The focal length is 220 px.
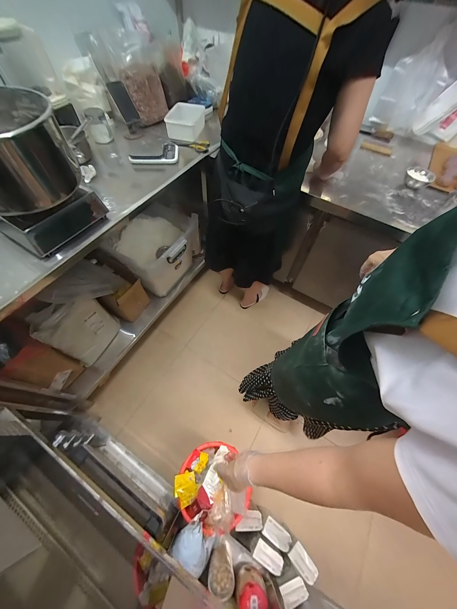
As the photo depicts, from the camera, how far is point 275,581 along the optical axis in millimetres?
760

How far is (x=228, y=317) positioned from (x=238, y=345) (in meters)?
0.206

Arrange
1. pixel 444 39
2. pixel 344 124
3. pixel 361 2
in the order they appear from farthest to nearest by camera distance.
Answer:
pixel 444 39 → pixel 344 124 → pixel 361 2

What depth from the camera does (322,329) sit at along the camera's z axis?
0.475m

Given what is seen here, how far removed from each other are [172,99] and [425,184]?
49.81 inches

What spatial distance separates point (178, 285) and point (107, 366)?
614 millimetres

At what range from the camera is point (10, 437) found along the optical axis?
0.515m

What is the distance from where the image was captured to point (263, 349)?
150.1 cm

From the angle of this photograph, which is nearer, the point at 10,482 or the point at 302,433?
the point at 10,482

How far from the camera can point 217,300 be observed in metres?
1.517

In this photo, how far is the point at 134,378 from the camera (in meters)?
1.265

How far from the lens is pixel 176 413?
127.3 centimetres

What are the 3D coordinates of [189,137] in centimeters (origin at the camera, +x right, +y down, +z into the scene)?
(-18.8, -80.3, 105.3)

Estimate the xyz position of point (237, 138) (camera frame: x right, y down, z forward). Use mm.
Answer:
(35, -612, 809)

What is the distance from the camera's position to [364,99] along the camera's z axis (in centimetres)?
58.7

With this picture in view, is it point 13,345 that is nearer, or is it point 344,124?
point 344,124

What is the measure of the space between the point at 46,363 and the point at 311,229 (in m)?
1.286

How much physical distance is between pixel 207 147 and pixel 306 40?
1.586 ft

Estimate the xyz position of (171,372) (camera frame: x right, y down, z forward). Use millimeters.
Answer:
(-355, 419, 1356)

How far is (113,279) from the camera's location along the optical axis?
3.713ft

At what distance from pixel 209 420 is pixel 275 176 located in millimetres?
1241

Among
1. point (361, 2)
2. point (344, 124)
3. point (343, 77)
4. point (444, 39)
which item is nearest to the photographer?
point (361, 2)

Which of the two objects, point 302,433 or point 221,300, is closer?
point 302,433
